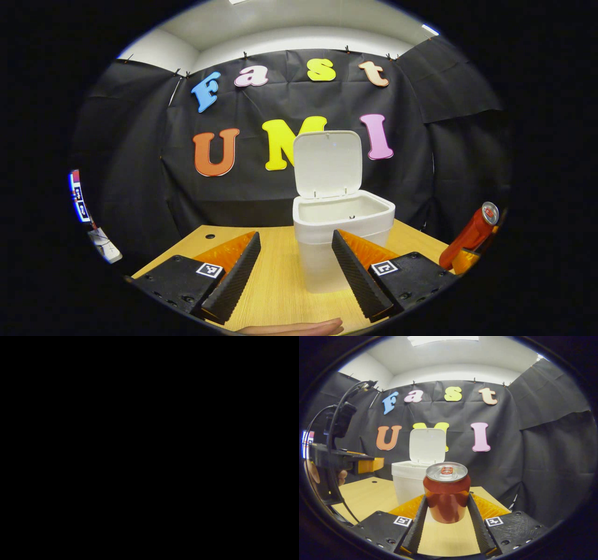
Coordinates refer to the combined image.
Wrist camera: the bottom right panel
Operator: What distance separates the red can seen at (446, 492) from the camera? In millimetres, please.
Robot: About 98 millimetres from the camera.
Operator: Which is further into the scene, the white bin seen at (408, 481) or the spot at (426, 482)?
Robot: the white bin seen at (408, 481)
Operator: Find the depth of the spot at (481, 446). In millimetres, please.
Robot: That's 818 millimetres.
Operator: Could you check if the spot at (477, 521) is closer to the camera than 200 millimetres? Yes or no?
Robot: yes
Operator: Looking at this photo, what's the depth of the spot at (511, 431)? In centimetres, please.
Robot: 79.8 centimetres.
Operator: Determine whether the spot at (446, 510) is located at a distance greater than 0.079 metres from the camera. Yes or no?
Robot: yes
